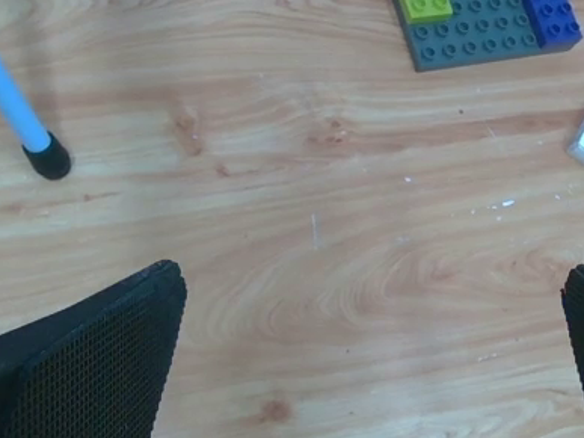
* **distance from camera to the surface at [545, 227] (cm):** 41.8
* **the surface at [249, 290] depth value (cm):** 37.9
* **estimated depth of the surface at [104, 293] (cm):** 12.6
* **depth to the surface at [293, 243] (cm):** 39.1
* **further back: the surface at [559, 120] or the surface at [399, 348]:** surface at [559, 120]
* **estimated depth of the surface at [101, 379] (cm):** 11.3
